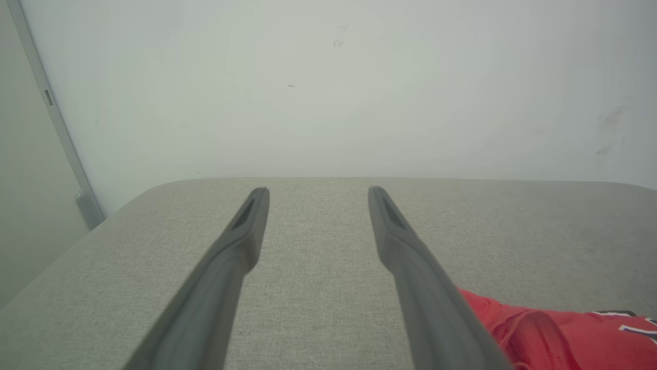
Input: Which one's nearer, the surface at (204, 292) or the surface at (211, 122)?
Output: the surface at (204, 292)
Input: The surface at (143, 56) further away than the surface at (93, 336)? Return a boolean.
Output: true
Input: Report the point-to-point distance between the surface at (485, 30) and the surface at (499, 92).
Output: 14.8 cm
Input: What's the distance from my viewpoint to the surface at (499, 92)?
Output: 60.0 cm
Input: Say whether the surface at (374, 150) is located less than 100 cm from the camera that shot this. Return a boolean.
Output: true
